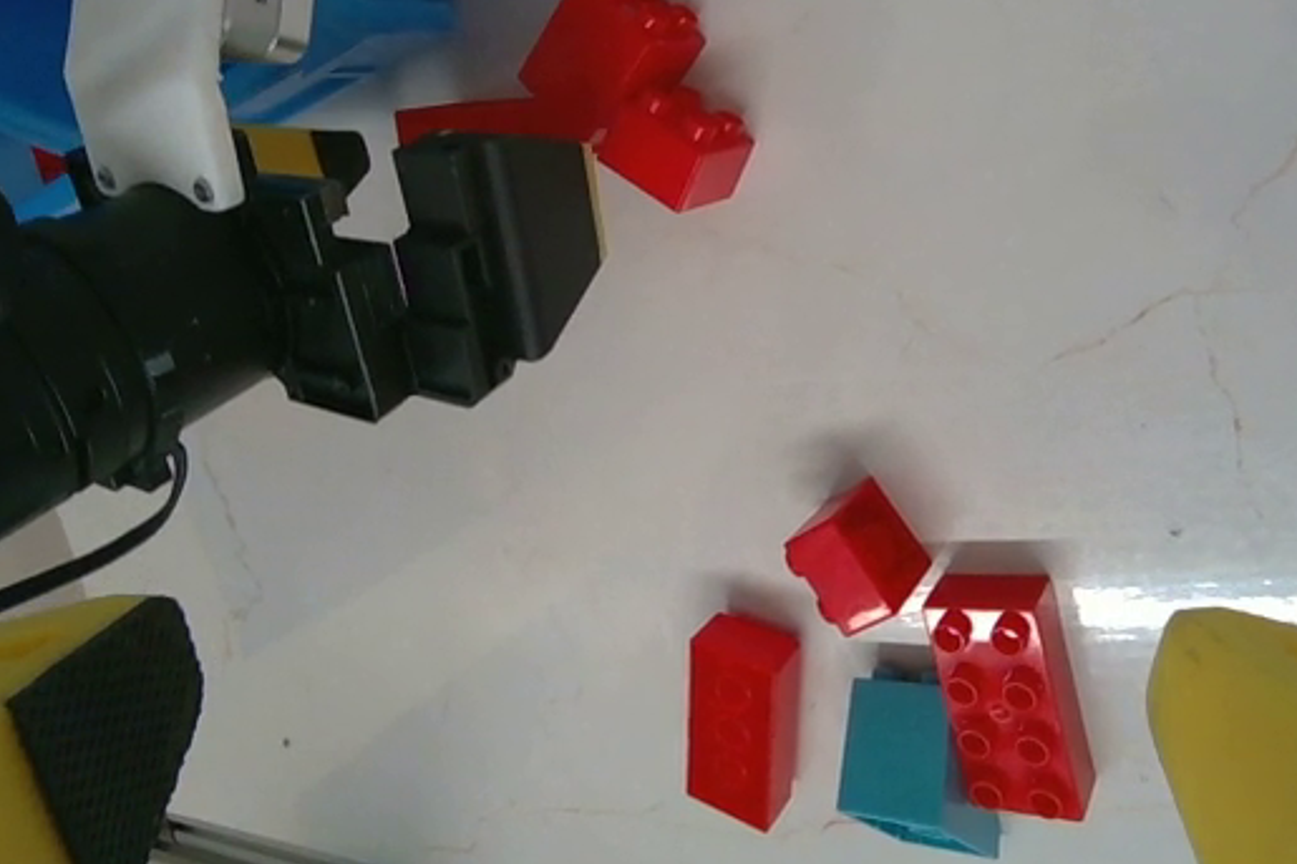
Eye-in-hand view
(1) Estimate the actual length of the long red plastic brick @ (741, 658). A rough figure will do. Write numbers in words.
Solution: Seven centimetres
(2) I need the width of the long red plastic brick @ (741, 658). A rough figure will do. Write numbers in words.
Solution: Four centimetres
